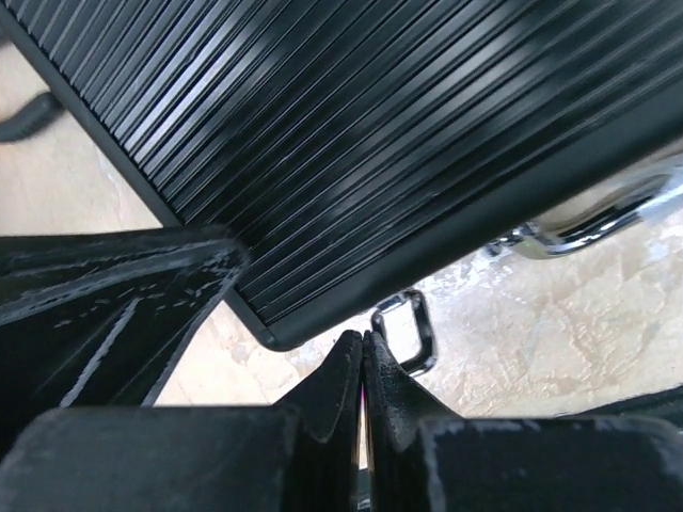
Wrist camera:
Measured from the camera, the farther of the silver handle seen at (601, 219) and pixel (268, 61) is the silver handle seen at (601, 219).
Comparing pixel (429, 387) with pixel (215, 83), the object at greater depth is pixel (429, 387).
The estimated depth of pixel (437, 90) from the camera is 12 centimeters.
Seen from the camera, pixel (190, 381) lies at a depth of 32 centimeters.
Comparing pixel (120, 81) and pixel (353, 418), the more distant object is pixel (120, 81).
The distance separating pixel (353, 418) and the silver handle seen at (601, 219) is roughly 14 centimeters.
